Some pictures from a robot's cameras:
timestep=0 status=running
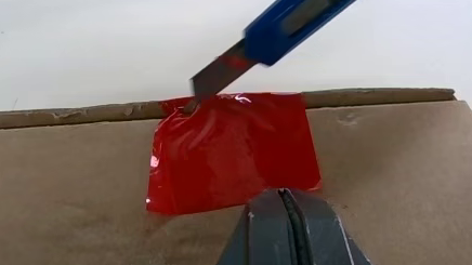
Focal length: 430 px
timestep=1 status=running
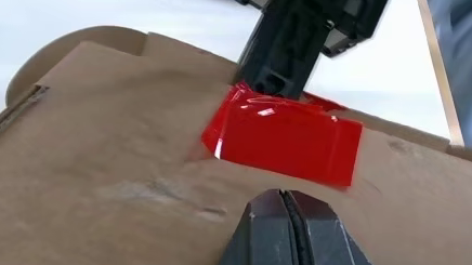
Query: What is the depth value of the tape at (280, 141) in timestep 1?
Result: Estimated at 12.6 centimetres.
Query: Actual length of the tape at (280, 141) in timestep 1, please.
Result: Somewhere around 4.4 centimetres.
